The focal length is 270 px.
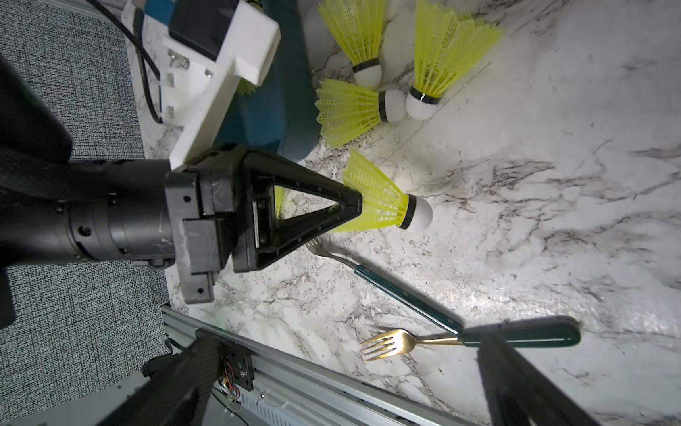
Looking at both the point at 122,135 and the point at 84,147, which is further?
the point at 122,135

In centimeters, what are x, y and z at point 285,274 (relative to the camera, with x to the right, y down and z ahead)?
(-8.0, 8.2, 40.2)

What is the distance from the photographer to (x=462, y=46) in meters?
0.187

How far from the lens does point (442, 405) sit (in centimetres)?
27.6

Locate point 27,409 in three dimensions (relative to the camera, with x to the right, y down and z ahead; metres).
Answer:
(-0.648, 0.379, 0.590)

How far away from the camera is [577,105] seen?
179 mm

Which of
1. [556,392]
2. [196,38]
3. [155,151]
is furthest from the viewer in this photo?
[155,151]

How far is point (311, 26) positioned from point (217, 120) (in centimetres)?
22.5

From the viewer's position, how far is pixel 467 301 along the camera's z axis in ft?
0.806

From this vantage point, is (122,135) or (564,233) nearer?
(564,233)

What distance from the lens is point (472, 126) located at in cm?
22.1

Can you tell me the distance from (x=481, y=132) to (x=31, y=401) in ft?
3.121

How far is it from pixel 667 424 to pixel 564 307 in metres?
0.081

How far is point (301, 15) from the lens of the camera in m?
0.313

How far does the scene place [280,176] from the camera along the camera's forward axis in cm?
16.3

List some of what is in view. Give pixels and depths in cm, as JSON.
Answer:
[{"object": "tabletop", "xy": [555, 176], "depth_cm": 19.2}]

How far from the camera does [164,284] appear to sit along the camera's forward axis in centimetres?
77.7

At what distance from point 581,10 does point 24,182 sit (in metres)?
0.314
